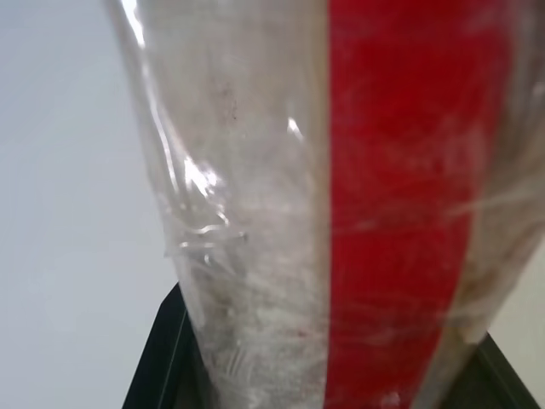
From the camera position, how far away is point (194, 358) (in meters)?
0.07

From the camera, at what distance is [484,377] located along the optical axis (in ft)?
0.21

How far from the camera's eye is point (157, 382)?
0.190ft

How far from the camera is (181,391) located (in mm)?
60

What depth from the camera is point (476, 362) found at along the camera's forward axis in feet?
0.22

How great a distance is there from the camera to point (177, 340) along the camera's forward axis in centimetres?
6.4

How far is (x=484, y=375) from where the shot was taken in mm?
65
